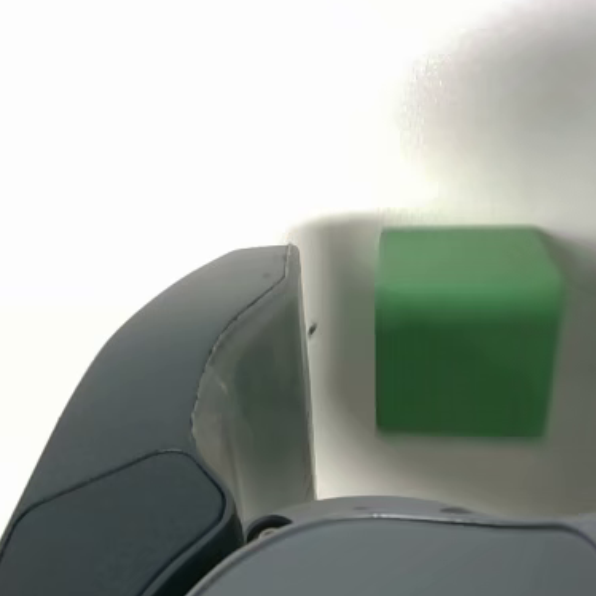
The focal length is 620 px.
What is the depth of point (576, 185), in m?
0.155
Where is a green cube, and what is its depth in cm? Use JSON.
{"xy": [469, 300], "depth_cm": 13.2}
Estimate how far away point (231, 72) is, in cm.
15.8
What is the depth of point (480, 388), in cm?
13.9
